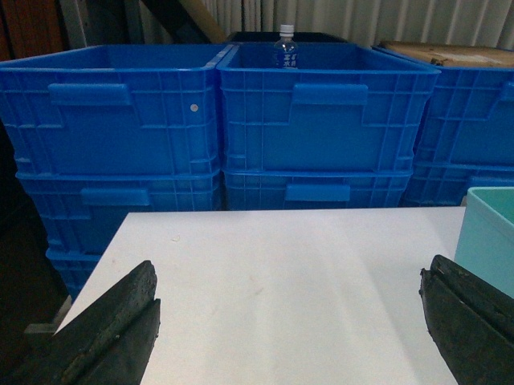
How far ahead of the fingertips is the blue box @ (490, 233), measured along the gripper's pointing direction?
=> Still 189 millimeters.
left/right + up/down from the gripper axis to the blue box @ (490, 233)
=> In gripper coordinates, pointing the fingers straight at the blue box @ (490, 233) calls for a shift of 223 millimeters to the right and 126 millimeters down.
